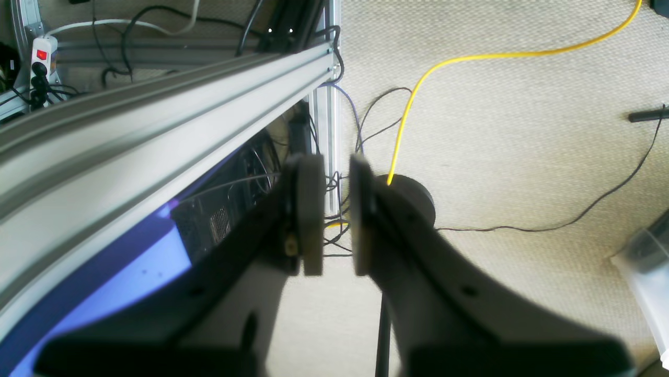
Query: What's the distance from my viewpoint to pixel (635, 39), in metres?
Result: 0.467 m
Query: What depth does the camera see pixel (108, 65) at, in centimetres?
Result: 64.5 cm
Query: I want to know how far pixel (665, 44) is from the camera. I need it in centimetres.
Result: 46.1 cm
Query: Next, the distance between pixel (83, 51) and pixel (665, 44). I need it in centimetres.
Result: 113.9 cm
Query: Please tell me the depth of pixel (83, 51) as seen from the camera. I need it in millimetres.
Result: 645 mm
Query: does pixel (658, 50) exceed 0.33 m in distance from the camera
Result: yes
